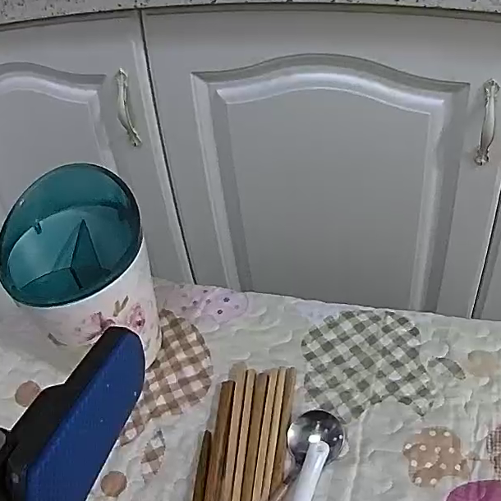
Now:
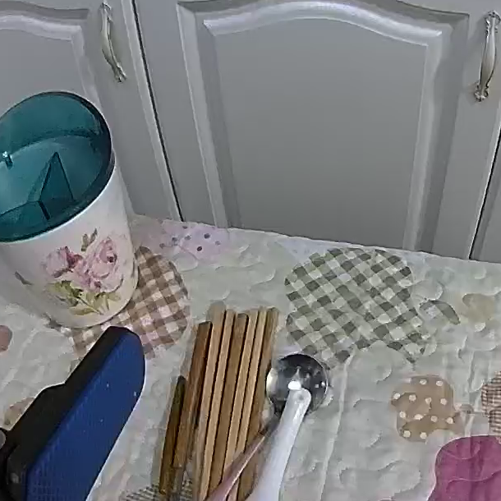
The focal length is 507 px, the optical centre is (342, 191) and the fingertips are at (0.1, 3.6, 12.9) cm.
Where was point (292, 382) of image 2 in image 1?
[312, 436]
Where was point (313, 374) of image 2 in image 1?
[331, 428]
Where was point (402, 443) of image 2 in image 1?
[414, 488]
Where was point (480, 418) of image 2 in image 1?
[485, 464]
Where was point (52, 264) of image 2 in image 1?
[86, 329]
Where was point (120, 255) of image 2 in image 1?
[147, 319]
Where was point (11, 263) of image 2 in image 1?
[44, 325]
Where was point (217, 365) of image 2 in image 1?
[240, 421]
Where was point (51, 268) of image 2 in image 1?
[84, 332]
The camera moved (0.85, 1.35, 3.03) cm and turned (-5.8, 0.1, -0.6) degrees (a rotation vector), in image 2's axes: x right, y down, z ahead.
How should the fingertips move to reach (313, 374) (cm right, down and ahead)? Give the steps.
Same point in image 1: (331, 428)
Lens distortion: noticeable, but triangulation still works here
Without the rotation = (331, 428) rotated by (5.8, -0.1, 0.6) degrees = (328, 368)
Disparity in x = 328 - 313 = 15 px
Pixels from centre = 328 - 342 = -14 px
Depth = (focal length * move right - pixels from centre * move ahead) / disparity = (507 * 0.85 - (-14) * 3.03) / 15 = (430.95 - (-42.42)) / 15 = 473.37 / 15 = 31.6 cm
Right of the camera ~ -1.9 cm
Down from the camera ~ 11.9 cm
From the fingertips = (right, down, depth) - fingertips = (-1.9, 11.9, 31.6) - (0.1, 3.6, 12.9) = (-2.0, 8.3, 18.7) cm
Would the fingertips close on that exact spot? no
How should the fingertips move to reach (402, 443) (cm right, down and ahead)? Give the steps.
Same point in image 1: (414, 488)
Lens distortion: too large to triangulate
Depth ~ 28.9 cm
Right of the camera ~ 3.8 cm
Down from the camera ~ 15.8 cm
From the fingertips = (right, down, depth) - fingertips = (3.8, 15.8, 28.9) - (0.1, 3.6, 12.9) = (3.7, 12.2, 16.0) cm
Would the fingertips close on that exact spot? no
